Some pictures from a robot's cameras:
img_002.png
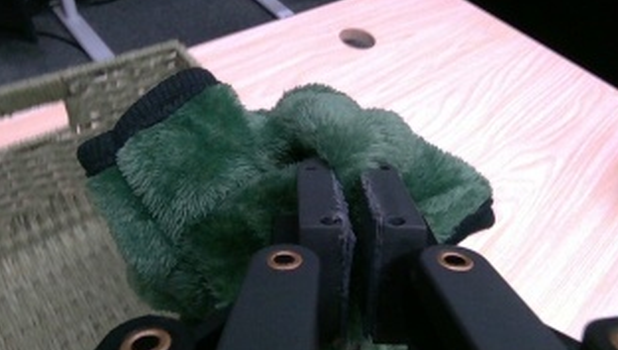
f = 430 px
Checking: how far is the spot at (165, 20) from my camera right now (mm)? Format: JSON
{"result_mm": 1661}
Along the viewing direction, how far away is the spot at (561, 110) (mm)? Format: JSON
{"result_mm": 542}
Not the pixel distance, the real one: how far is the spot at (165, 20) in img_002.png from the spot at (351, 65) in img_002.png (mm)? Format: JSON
{"result_mm": 1368}
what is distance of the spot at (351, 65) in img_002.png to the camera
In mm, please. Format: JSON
{"result_mm": 533}
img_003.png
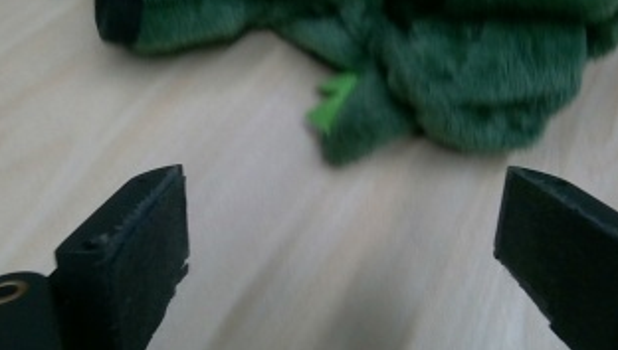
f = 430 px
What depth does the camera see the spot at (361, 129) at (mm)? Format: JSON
{"result_mm": 151}
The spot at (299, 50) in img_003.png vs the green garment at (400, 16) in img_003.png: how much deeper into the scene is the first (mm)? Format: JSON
{"result_mm": 27}
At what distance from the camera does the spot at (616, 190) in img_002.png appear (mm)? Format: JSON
{"result_mm": 463}
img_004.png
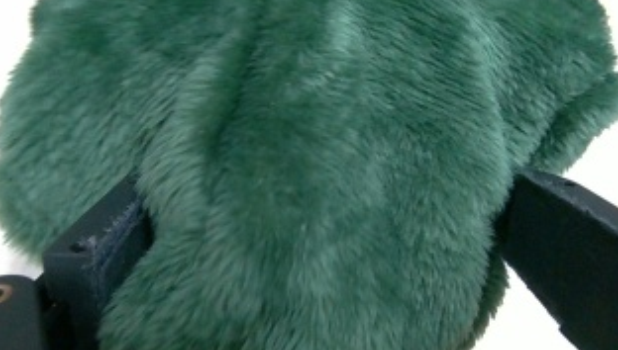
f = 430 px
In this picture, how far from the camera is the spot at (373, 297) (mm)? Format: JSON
{"result_mm": 76}
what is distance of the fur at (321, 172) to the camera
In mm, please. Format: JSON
{"result_mm": 77}
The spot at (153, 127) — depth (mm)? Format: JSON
{"result_mm": 88}
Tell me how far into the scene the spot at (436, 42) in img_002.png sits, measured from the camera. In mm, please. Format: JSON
{"result_mm": 599}
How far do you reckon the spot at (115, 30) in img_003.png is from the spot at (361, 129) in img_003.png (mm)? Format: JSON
{"result_mm": 93}
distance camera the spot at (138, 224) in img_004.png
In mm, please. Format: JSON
{"result_mm": 80}
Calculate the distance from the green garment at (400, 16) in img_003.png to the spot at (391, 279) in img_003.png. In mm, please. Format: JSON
{"result_mm": 92}
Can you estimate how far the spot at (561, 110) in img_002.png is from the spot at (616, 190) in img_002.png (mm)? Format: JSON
{"result_mm": 128}
